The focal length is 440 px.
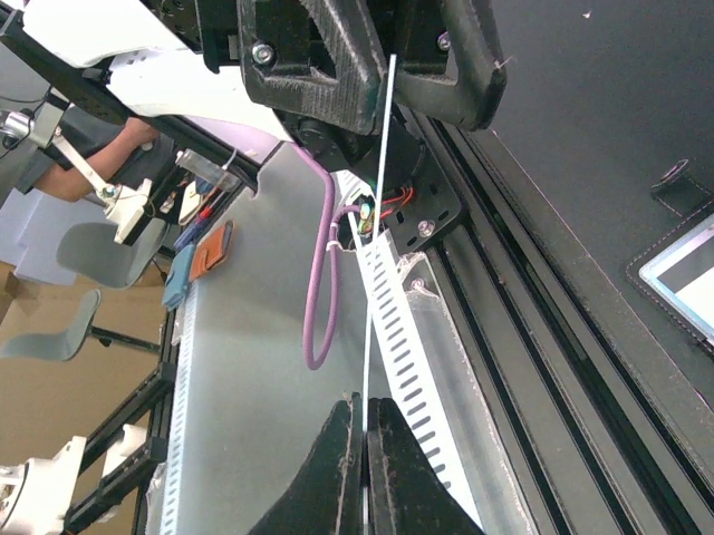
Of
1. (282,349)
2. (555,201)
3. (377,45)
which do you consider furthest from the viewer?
(282,349)

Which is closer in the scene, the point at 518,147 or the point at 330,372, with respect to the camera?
the point at 518,147

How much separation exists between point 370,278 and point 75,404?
249.6cm

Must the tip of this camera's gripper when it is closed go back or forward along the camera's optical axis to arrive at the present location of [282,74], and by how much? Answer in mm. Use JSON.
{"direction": "forward", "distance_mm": 48}

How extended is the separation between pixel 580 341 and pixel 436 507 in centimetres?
23.0

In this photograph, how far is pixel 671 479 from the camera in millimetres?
61

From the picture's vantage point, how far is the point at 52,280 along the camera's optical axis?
125.06 inches

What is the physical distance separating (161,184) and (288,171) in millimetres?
739

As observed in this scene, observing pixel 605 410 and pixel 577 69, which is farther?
pixel 577 69

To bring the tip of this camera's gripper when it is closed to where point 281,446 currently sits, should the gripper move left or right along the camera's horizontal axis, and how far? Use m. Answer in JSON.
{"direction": "left", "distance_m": 0.069}

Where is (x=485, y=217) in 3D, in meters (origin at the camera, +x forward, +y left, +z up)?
(0.340, -0.104, 0.040)

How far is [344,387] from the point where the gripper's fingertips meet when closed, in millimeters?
291

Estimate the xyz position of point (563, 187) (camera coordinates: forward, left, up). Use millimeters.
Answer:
(301, -147, 56)

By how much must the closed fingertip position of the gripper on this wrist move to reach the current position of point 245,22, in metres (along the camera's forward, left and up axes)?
(0.040, 0.036, 0.111)

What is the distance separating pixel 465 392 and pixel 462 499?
0.06m

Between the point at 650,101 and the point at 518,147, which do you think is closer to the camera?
the point at 650,101

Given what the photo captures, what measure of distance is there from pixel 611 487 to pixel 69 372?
9.004 feet

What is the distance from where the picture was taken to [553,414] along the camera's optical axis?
0.24 m

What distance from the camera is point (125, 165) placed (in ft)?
4.25

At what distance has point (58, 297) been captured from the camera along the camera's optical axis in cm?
311.2

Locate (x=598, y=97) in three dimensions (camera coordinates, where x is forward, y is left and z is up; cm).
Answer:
(31.0, -17.6, 12.3)

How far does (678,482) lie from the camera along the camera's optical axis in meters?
0.06

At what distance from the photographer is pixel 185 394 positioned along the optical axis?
1.999ft

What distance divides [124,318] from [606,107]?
2.61 meters

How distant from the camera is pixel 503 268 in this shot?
0.31m

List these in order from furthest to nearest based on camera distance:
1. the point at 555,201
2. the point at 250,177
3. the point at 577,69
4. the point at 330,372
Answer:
1. the point at 250,177
2. the point at 330,372
3. the point at 577,69
4. the point at 555,201

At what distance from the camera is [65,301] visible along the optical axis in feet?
10.23
